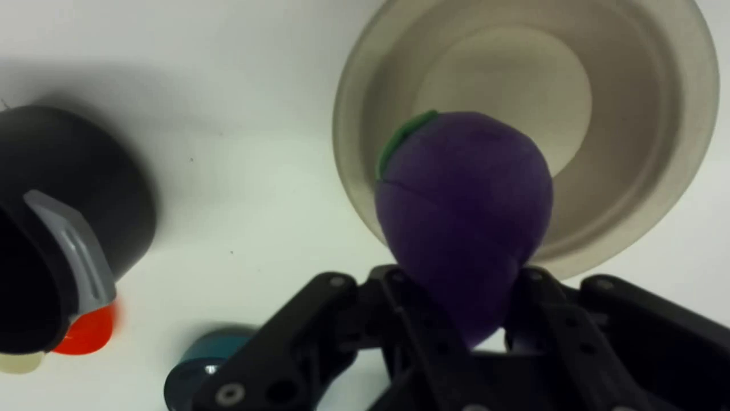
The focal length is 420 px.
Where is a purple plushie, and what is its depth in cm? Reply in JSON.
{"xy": [464, 188], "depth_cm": 12.6}
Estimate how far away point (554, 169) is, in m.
0.22
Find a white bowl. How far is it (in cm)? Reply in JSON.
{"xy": [627, 148], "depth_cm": 18.8}
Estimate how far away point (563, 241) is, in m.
0.20
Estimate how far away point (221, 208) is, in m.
0.26
